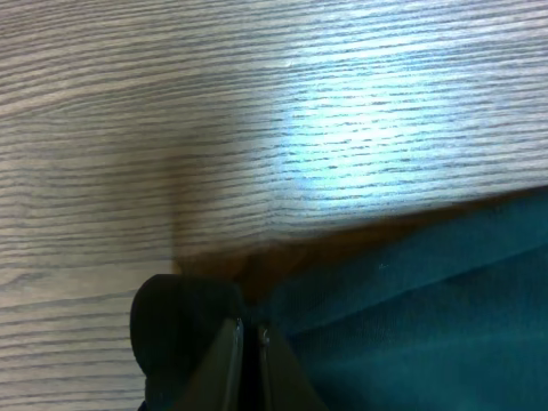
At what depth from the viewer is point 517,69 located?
18.0 cm

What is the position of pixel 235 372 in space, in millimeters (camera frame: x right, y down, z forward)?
(-7, 31, 68)

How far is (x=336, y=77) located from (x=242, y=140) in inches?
2.12

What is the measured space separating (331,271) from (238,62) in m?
0.11

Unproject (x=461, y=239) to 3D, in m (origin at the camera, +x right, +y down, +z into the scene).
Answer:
(0.091, 0.016, 0.185)

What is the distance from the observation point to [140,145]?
180mm

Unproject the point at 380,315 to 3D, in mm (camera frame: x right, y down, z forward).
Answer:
(52, 54, 185)

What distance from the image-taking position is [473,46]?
7.01 inches

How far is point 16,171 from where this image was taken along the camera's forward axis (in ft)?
0.59

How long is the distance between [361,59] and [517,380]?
18.0 centimetres

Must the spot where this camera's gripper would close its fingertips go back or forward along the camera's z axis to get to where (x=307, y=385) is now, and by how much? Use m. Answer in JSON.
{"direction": "back", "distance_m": 0.032}

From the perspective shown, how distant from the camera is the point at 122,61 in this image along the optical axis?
174 millimetres

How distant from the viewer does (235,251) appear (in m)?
0.19

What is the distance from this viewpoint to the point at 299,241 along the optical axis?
19.0 cm

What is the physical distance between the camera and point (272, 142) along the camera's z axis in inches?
7.17

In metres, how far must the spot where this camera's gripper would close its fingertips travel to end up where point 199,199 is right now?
0.10

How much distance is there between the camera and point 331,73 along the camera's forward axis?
0.585 ft

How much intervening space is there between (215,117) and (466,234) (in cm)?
13.5

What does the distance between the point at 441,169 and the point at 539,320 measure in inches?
3.49

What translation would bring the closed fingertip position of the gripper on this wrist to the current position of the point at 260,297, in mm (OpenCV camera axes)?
(0, 13, 94)

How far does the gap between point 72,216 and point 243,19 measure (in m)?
0.13

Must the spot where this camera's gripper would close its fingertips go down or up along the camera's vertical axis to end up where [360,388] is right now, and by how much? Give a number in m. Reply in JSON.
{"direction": "down", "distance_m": 0.061}
